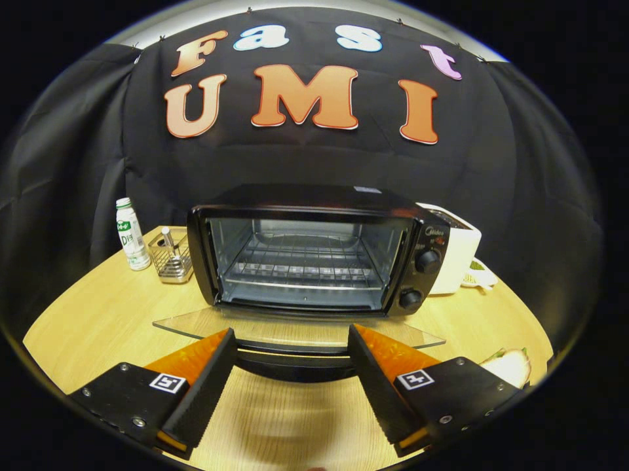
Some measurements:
Prompt: Compared with pixel (342, 121), is pixel (389, 365) closer to the camera? Return a boolean.
Response: True

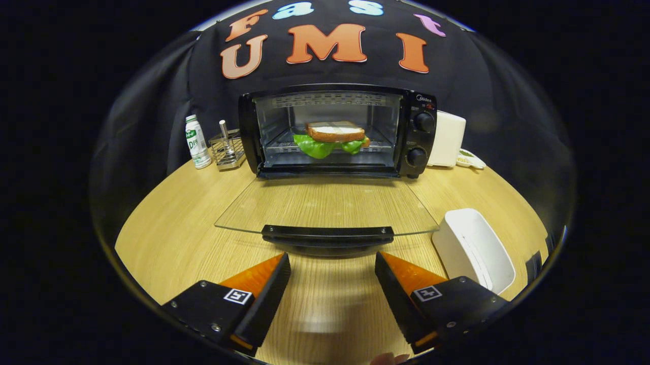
Prompt: Compared with the small bottle seen at (197, 142), is the toaster oven seen at (337, 132) closer to the camera? Return a boolean.
Response: True

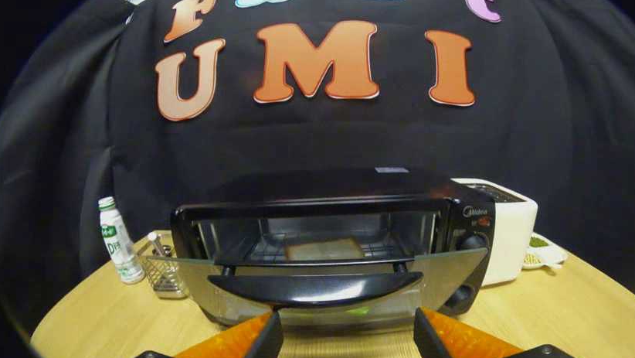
Prompt: Compared with pixel (214, 39), is pixel (515, 312) closer to the camera? Return a boolean.
Response: True

